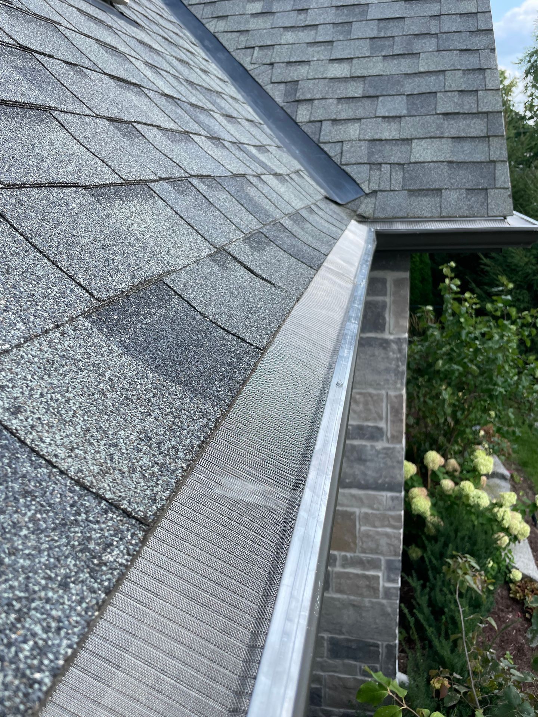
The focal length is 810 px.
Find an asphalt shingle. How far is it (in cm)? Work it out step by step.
Location: (234, 297)
Edge pixels: (181, 271), (281, 322)
Apparent size = sqrt((281 - 181)**2 + (322 - 271)**2) = 112 px
True size ~ 14.0 cm
Distance from the camera = focal length * true size / apparent size = 810 * 14.0 / 112 = 101.2 cm
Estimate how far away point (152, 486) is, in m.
0.76
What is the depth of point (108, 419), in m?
0.79
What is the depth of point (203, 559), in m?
0.77
